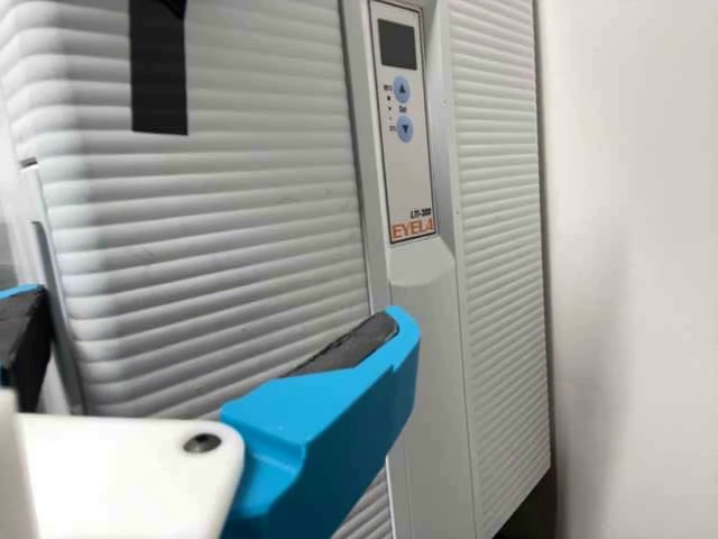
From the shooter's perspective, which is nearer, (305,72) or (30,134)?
(30,134)

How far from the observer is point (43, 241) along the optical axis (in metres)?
0.115

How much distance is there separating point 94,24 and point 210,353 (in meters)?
0.082

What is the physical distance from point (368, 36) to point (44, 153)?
106 millimetres

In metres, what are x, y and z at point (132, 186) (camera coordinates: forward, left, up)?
(0.119, 0.053, 0.019)

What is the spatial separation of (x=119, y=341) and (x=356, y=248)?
7.9cm

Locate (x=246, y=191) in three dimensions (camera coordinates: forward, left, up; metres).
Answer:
(0.139, 0.031, 0.021)

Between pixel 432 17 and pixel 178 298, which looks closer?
pixel 178 298

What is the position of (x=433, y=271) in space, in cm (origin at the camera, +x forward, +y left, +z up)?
(20.2, -3.0, -0.1)

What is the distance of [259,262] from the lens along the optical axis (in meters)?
0.144

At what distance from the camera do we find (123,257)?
0.119 meters

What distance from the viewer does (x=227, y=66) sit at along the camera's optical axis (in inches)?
5.22

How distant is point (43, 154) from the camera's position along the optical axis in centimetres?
10.9

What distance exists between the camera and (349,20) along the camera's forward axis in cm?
16.1

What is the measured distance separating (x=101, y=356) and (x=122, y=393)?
0.41 inches

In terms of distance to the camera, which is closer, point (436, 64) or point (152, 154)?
point (152, 154)

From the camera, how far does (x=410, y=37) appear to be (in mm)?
184

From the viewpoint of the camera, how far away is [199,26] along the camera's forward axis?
12.6cm

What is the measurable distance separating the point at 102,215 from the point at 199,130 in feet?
0.104

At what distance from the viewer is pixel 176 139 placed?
4.91 inches

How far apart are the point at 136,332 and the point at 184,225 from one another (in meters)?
0.029
